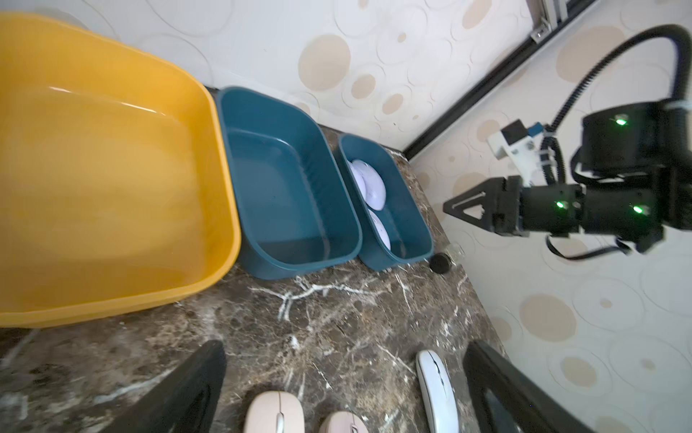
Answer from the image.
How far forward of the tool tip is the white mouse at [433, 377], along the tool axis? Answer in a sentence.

Depth-wise, along the approach, the white mouse at [433, 377] lies in front of the fingers by 15.1 cm.

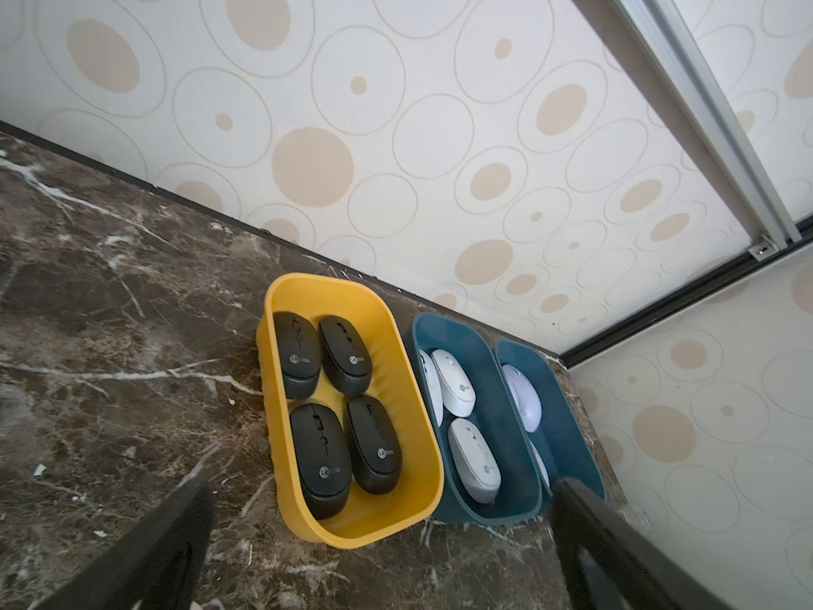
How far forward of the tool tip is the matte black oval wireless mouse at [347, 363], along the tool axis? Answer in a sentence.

Depth-wise, along the approach, the matte black oval wireless mouse at [347, 363] lies in front of the fingers by 25.5 cm.

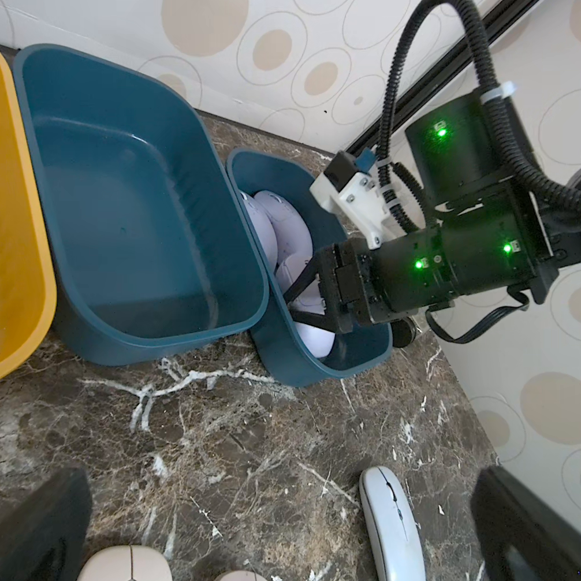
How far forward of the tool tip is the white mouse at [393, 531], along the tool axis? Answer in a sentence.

Depth-wise, along the approach, the white mouse at [393, 531] lies in front of the fingers by 14.9 cm.

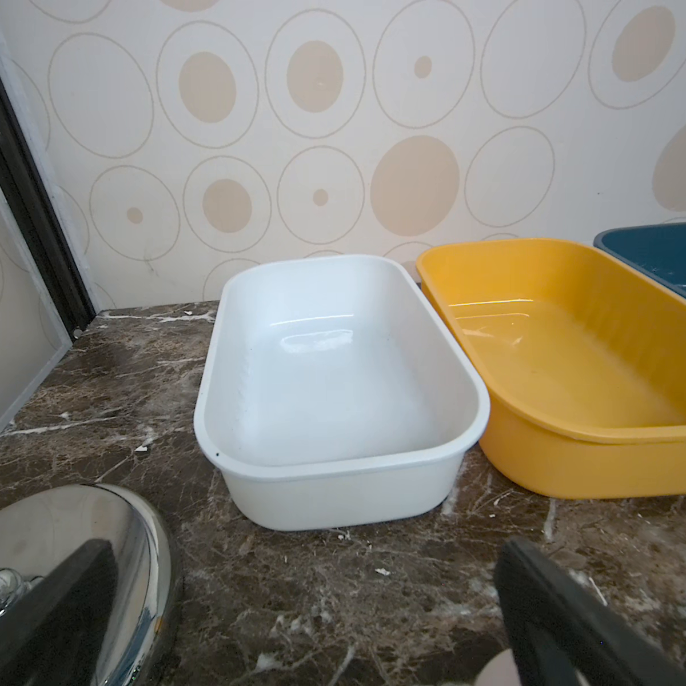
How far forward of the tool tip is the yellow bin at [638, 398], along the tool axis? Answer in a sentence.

Depth-wise, along the approach, the yellow bin at [638, 398] lies in front of the fingers by 17.1 cm.

